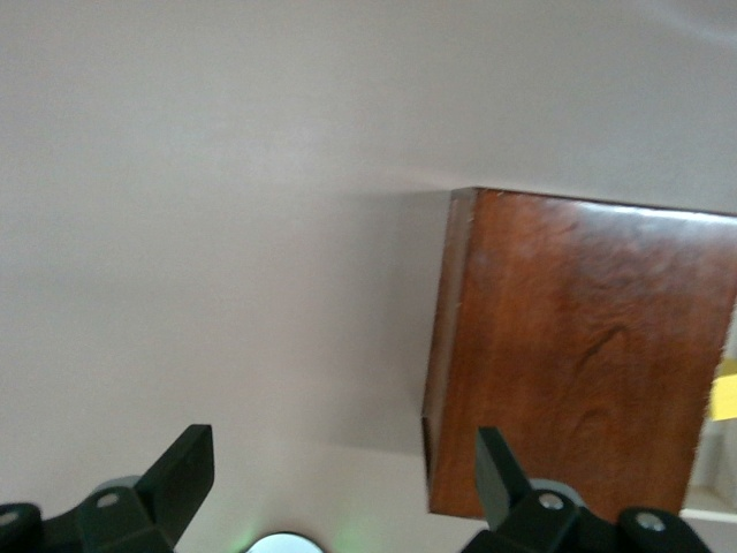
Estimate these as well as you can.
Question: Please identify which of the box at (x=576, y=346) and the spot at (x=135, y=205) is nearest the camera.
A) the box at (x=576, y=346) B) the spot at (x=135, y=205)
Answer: A

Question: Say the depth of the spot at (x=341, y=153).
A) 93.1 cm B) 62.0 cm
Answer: B

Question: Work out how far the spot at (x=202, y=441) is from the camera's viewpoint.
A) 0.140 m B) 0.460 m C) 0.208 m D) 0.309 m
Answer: A

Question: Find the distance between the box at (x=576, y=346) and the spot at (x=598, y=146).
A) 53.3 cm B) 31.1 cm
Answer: B

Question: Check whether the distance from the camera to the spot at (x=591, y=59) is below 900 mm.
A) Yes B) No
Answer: A

